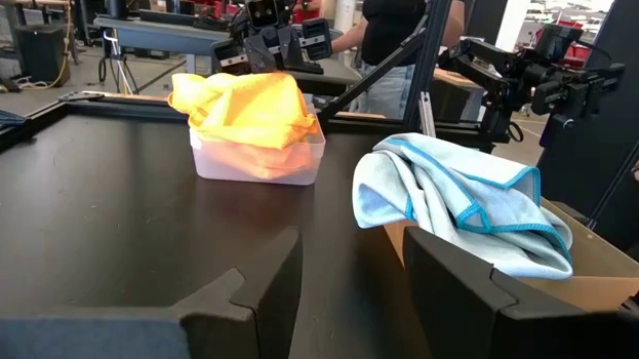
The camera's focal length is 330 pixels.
how far away is pixel 566,113 from the orange towels at pixel 249,107
(in cm) Approx. 64.8 cm
From where this photo was taken, how far away is the orange towels at pixel 249,107? (in cm) Approx. 45.2 cm
the depth at pixel 202,103? (in cm) Approx. 44.8 cm
Tell me the distance from the viewpoint to pixel 401,334. (in cm) Approx. 27.3 cm
What is the distance between the camera and pixel 161,25? (in cm) Approx. 102.6 cm
Find the depth of pixel 506,64. (in cm) Approx. 79.3 cm
